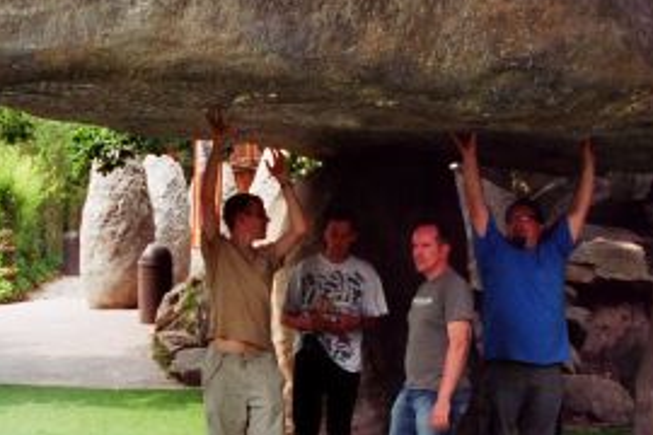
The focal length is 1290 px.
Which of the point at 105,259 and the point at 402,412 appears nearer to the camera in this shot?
the point at 402,412

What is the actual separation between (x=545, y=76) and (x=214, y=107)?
55.3 inches

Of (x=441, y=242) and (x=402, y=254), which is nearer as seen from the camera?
(x=441, y=242)

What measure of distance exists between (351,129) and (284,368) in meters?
2.13

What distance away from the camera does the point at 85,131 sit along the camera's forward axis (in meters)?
10.7

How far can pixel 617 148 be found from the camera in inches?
268

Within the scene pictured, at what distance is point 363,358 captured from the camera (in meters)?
7.56

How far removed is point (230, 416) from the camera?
5.79 metres

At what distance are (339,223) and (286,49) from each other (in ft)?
5.72

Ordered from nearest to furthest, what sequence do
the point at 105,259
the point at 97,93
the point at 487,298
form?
the point at 97,93 → the point at 487,298 → the point at 105,259

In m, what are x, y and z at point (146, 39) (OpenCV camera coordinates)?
(-0.68, -0.67, 4.82)

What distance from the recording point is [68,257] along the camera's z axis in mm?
24564

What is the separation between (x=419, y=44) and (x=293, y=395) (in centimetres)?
245

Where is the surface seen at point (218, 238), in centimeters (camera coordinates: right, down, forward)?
(-49, 9, 578)

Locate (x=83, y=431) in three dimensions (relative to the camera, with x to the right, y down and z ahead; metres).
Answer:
(-1.80, 1.58, 9.39)

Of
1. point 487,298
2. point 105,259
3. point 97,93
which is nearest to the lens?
point 97,93

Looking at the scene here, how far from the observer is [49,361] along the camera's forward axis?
13.3m

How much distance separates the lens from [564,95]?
17.7ft

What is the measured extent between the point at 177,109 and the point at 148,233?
44.5 feet

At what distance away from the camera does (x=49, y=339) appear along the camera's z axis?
15.3 metres

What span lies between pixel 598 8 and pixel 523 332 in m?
1.82

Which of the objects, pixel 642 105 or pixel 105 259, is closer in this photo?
pixel 642 105

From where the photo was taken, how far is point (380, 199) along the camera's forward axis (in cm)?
763
